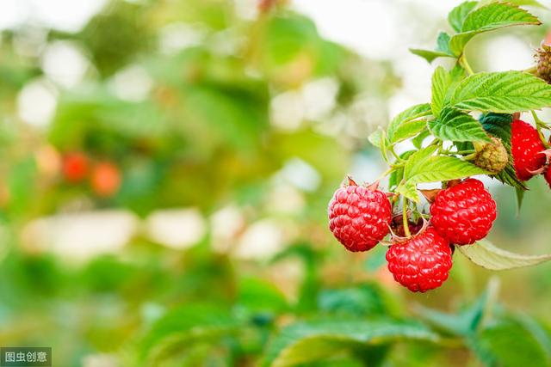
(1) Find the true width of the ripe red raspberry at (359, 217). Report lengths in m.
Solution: about 0.019 m
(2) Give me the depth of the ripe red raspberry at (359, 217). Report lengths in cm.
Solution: about 28.3 cm
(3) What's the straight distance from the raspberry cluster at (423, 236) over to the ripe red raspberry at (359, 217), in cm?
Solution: about 2.3 cm
